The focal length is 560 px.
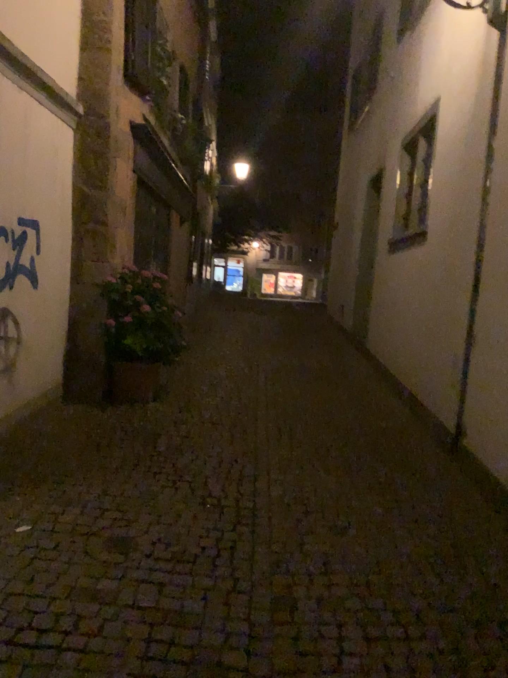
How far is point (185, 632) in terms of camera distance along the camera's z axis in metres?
2.34

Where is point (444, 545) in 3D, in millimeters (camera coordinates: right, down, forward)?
(1069, 1194, 3135)

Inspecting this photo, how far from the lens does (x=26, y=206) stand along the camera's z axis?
4.20m

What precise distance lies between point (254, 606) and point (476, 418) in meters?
2.33

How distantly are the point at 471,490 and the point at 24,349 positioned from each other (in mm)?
3478

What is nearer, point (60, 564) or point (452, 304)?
point (60, 564)

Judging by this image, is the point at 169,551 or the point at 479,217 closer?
the point at 169,551

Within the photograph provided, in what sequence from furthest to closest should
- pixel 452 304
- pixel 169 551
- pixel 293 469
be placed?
pixel 452 304 > pixel 293 469 > pixel 169 551

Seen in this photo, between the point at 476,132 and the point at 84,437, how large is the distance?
3952 mm

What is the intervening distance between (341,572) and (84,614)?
4.11ft

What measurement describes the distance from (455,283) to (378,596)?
2840mm

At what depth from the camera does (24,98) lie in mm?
3926

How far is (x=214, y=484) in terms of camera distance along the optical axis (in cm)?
383

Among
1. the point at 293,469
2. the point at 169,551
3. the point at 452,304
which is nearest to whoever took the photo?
the point at 169,551

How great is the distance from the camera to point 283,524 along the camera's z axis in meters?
3.35

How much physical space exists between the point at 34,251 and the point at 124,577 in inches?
106

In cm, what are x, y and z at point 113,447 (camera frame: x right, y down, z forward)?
(-106, 88, 426)

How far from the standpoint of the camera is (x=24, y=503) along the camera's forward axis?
3.28m

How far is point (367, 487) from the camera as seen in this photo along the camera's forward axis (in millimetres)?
3900

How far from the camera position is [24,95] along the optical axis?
12.9ft

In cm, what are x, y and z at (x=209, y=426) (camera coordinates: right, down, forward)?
(-39, 84, 498)

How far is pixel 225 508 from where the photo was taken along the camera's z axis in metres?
3.51
